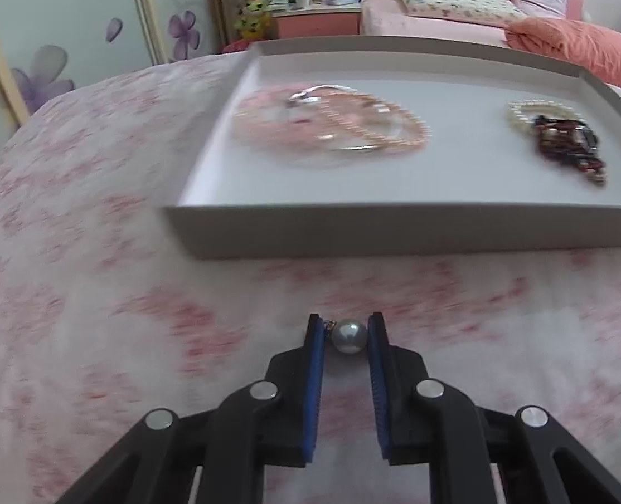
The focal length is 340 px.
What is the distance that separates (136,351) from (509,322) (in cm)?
16.0

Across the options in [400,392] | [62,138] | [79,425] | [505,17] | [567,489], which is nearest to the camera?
[567,489]

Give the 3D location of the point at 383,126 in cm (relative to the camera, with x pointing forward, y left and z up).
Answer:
(20.7, -4.6, 8.2)

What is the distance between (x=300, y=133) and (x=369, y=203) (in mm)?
94

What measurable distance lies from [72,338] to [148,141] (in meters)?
0.16

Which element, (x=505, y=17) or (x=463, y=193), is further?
(x=505, y=17)

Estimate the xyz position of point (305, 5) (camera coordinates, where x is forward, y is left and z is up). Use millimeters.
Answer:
(1499, 64, 1319)

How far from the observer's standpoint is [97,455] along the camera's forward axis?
0.10 m

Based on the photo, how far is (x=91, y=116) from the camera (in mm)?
292

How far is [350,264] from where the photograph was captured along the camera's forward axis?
14.9cm

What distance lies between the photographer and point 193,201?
0.16 m

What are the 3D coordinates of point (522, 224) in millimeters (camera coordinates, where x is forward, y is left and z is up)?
(123, -87, 11)

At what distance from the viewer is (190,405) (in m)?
0.12

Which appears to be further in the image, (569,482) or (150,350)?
(150,350)

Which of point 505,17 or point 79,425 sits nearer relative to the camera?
point 79,425

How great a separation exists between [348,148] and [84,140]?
9.79 inches

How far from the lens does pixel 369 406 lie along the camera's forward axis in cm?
11.1

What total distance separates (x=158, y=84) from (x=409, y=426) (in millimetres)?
375

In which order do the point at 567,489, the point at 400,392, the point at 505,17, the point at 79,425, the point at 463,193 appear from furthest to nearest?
the point at 505,17 > the point at 463,193 > the point at 79,425 > the point at 400,392 > the point at 567,489

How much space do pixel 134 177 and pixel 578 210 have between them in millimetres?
256

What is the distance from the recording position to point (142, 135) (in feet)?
0.80

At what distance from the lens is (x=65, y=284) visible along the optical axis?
0.518 feet

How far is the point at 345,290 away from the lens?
0.14 meters
